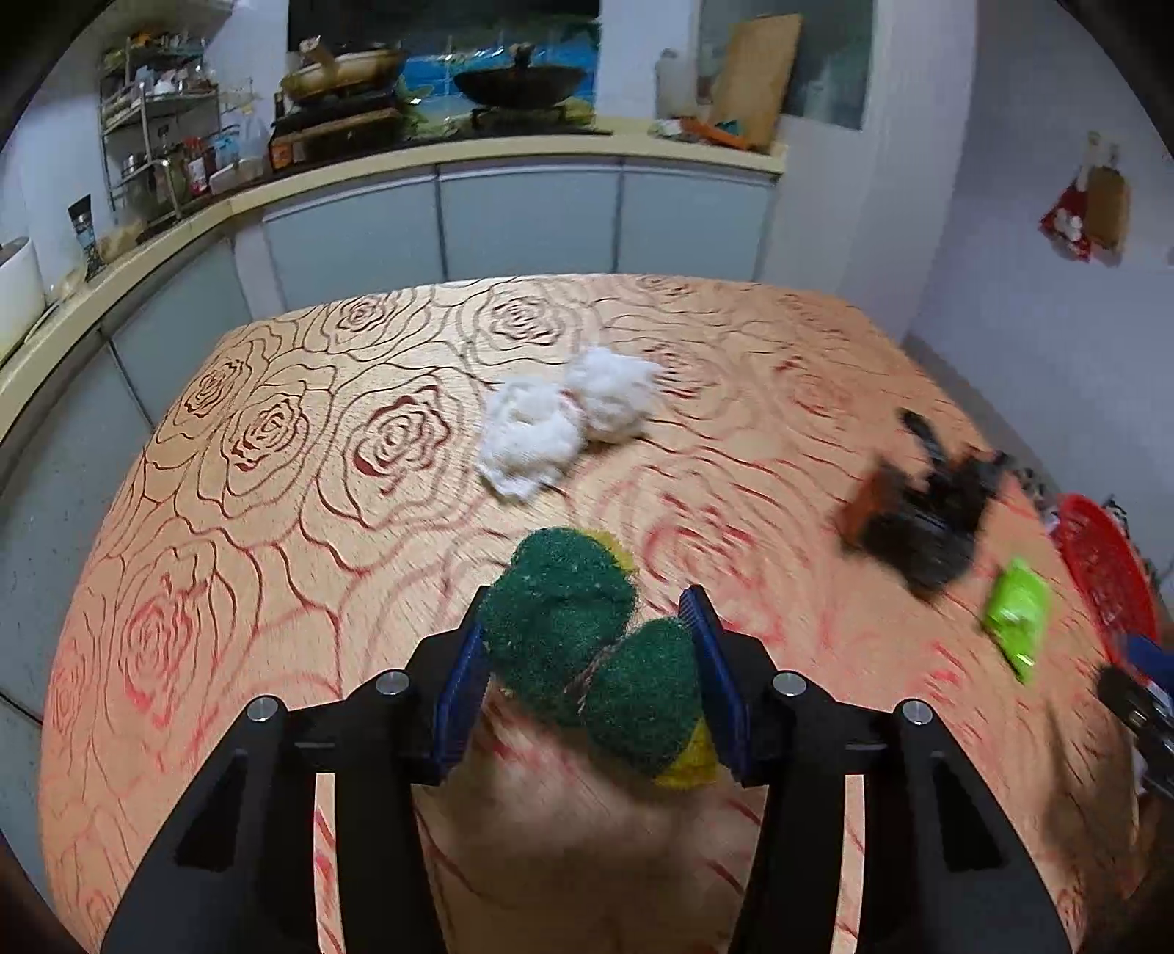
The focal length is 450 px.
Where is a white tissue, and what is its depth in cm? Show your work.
Position in the image: (613, 389)
Opposite edges: (565, 387), (652, 404)
Apparent size = sqrt((652 - 565)^2 + (404 - 387)^2) = 89 px
Actual size: about 4.2 cm
Depth = focal length * actual size / apparent size = 450 * 4.2 / 89 = 21.2 cm
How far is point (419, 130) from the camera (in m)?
0.880
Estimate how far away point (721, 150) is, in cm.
74.2
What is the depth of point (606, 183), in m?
0.760
